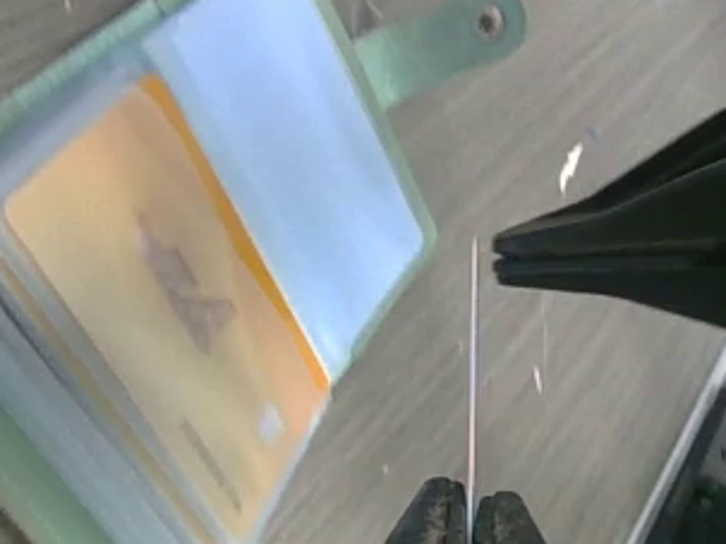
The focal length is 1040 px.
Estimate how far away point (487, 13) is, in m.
0.294
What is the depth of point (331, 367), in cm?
26.6
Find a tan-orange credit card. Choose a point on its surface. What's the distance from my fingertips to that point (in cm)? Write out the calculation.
Where the fingertips would meet: pixel (463, 507), depth ≈ 14.9 cm
Tan-orange credit card: pixel (125, 226), depth ≈ 19.8 cm
Forward = object depth - fingertip depth = 19.8 - 14.9 = 4.9 cm
Right of the fingertips ≈ -6.6 cm
Down from the fingertips ≈ -4.8 cm
Straight-line distance = √(forward² + right² + down²) = √(4.9² + (-6.6)² + (-4.8)²) = 9.5 cm
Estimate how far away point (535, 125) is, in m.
0.386
